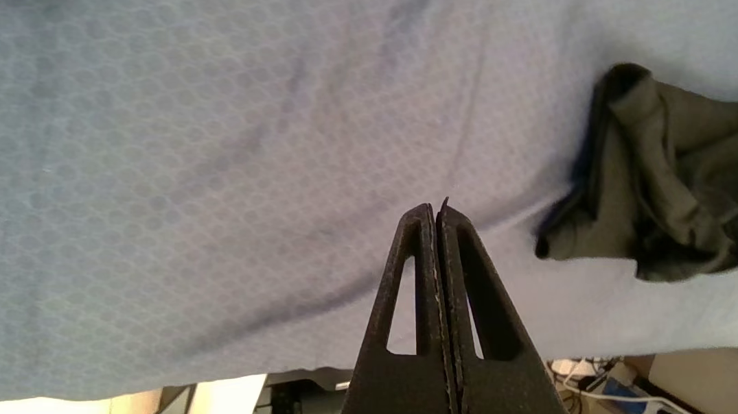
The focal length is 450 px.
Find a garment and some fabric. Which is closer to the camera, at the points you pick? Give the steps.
Garment: at (691, 185), depth: about 34.8 cm
Fabric: at (212, 127), depth: about 19.1 cm
Comparison: 19.1 < 34.8
Answer: fabric
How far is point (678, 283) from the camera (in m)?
0.439
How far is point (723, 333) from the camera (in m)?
0.549
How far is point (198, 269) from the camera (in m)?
0.211
